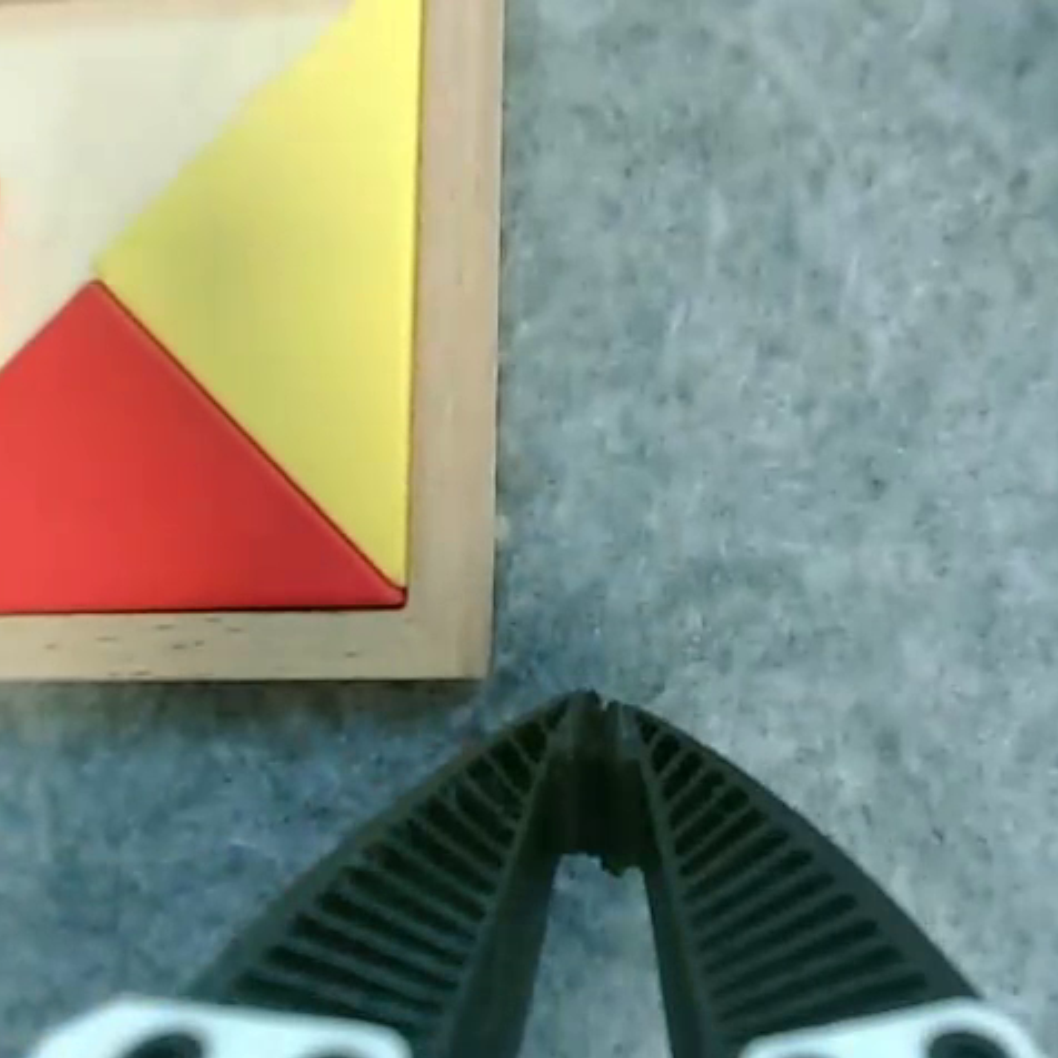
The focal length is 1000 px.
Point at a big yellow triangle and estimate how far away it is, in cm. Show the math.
Location: (267, 267)
Opposite edges: (104, 282), (411, 292)
Size in the image = √((411 - 104)² + (292 - 282)²) = 307 px
Actual size ≈ 4.5 cm
Distance from the camera = focal length × actual size / size in the image = 1000 × 4.5 / 307 = 14.7 cm
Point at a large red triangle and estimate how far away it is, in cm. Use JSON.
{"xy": [94, 487], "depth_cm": 14.0}
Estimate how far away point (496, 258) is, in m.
0.143
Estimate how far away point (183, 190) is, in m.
0.146
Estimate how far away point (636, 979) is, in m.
0.132
